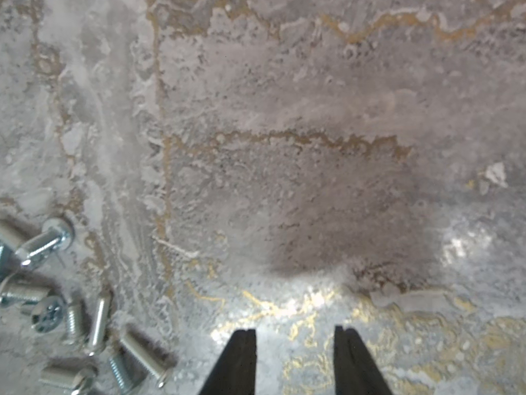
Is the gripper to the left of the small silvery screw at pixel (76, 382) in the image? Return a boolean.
False
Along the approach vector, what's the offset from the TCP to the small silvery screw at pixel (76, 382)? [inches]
Close to 0.9 inches.
